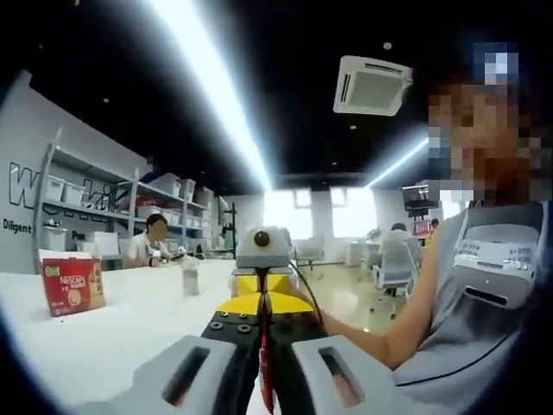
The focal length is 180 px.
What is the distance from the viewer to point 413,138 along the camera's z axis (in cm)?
256.2

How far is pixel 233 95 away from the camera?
1959 millimetres

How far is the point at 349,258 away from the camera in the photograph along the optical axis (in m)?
4.59

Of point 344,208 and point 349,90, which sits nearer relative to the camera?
point 349,90

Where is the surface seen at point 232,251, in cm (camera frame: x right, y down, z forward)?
(-50.6, 54.6, 236.1)

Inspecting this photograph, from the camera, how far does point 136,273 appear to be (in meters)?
0.90

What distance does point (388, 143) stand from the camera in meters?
2.92

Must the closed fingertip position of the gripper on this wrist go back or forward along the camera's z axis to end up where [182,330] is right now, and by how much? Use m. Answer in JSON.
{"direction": "forward", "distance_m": 0.240}

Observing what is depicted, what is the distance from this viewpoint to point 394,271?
4.707 ft

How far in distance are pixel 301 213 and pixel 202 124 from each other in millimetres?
3628

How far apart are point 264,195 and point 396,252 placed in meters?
4.30

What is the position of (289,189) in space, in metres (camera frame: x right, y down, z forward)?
(0.540, -0.603, 5.390)

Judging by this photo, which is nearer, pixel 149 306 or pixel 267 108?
pixel 149 306

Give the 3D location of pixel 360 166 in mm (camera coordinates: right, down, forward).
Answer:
(2259, -1097, 4104)

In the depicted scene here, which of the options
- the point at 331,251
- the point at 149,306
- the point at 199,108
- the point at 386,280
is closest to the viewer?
the point at 149,306

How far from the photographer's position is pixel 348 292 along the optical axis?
255.2 cm

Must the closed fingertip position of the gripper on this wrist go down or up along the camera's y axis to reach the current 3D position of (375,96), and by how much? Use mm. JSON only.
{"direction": "up", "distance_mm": 1405}

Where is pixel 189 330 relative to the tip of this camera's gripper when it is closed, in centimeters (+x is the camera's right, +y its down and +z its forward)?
(-21.3, 27.0, 24.9)

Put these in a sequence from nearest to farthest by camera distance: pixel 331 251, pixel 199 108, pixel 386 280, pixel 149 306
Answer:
pixel 149 306 < pixel 386 280 < pixel 199 108 < pixel 331 251

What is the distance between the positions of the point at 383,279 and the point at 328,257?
3.46 meters

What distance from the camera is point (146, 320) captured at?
36.9 cm

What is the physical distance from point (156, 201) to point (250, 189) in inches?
111.44

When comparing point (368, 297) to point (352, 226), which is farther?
point (352, 226)

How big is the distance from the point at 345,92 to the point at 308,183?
3646 millimetres

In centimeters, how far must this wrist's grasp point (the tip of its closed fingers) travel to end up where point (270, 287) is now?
2.1

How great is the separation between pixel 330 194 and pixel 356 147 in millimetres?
2127

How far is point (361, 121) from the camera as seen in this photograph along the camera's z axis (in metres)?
2.38
